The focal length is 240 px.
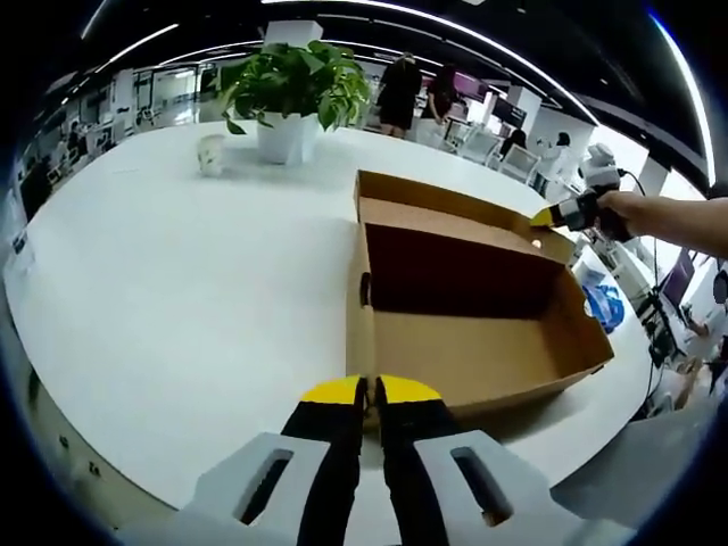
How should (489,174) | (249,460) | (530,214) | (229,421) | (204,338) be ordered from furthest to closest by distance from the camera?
(489,174), (530,214), (204,338), (229,421), (249,460)

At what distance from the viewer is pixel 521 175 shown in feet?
8.31

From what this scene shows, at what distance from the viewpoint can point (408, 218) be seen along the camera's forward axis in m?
0.31

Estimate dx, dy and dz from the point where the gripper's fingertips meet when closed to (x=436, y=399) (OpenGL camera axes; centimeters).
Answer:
(2.8, 0.0, 4.1)

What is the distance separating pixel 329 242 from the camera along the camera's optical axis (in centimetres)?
32.5

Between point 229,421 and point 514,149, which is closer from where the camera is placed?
point 229,421

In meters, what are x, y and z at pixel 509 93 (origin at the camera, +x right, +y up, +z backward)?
(3.804, 4.964, -4.510)

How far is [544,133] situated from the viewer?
173.40 inches

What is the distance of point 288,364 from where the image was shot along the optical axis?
0.19 meters

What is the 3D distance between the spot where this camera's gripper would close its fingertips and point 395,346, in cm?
9.9

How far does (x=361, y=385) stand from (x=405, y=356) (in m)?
0.12

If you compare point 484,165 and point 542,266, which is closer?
point 542,266

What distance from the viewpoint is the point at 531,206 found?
0.78m

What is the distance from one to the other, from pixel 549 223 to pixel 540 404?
10.23 inches

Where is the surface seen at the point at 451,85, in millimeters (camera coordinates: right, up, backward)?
(869, 2063, -1976)

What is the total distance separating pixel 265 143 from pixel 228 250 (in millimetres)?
326

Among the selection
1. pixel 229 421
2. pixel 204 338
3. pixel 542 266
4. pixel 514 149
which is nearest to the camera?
pixel 229 421

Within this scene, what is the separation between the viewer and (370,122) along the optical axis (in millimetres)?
2655

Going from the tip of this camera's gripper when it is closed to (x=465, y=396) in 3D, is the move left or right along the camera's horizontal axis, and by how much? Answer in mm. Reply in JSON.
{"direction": "right", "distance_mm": 88}

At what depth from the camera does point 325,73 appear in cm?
35.2

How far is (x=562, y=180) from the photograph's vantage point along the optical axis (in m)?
3.23

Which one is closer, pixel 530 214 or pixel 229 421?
pixel 229 421

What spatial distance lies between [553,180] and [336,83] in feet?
12.74

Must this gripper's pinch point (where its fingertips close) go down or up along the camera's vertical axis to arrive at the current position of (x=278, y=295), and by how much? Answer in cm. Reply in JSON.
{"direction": "up", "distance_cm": 2.5}

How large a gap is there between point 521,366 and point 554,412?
8.9 centimetres

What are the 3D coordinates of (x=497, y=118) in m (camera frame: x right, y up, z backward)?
(1.983, 2.426, -2.871)

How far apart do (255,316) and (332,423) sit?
18.1cm
